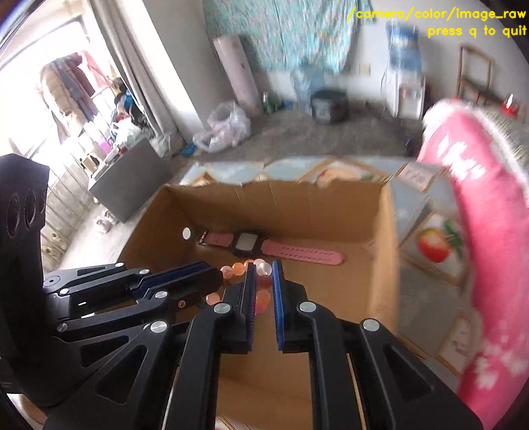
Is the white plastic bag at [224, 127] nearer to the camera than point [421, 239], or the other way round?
That would be point [421, 239].
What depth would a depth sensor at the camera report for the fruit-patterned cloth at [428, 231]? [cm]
Around 23.4 cm.
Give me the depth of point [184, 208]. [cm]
Maybe 32.5 cm.
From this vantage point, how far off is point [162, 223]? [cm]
Roughly 29.8 cm from the viewpoint.
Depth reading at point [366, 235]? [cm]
It's roughly 25.6 cm from the lens.
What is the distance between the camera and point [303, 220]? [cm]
It's roughly 26.8 cm from the lens.
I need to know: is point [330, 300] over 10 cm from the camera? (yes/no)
Yes.
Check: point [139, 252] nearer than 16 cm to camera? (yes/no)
No.
